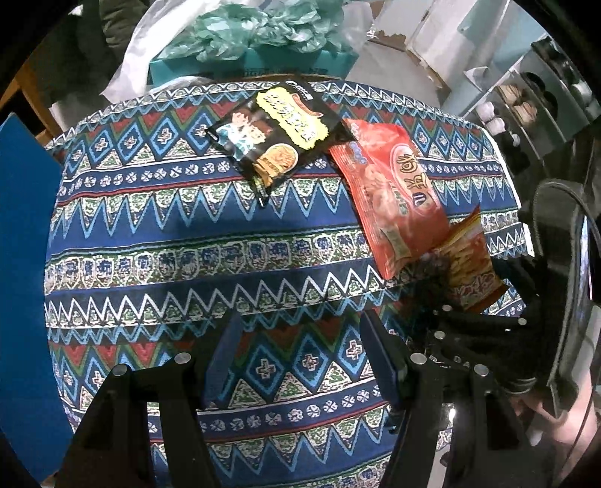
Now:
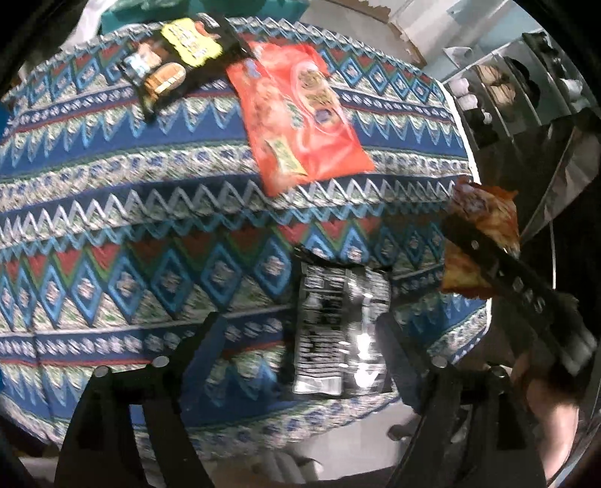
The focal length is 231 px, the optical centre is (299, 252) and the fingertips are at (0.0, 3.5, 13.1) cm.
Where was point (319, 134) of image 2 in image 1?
[419, 218]
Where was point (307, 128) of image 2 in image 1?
[410, 213]
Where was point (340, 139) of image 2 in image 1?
[434, 220]
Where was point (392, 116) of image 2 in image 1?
[459, 180]
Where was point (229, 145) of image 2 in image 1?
[345, 231]
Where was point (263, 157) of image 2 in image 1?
[377, 243]
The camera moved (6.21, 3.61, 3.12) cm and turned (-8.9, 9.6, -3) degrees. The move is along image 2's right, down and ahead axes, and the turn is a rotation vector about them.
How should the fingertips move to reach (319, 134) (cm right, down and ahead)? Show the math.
In image 1: (419, 218)
Lens distortion: too large to triangulate
Estimated depth: about 16.3 cm
Right of the camera: about 1.6 cm
Down from the camera: about -9.2 cm
From the fingertips = (right, down, depth) - fingertips = (1.6, -9.2, 16.3) - (0.0, 3.5, 13.1) = (1.6, -12.7, 3.2) cm
Would the fingertips close on that exact spot? no
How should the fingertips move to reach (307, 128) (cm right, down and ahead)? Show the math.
In image 1: (410, 213)
Lens distortion: too large to triangulate
Estimated depth: about 15.8 cm
Right of the camera: about 0.6 cm
Down from the camera: about -9.5 cm
From the fingertips = (right, down, depth) - fingertips = (0.6, -9.5, 15.8) - (0.0, 3.5, 13.1) = (0.6, -13.0, 2.7) cm
Would the fingertips close on that exact spot? no
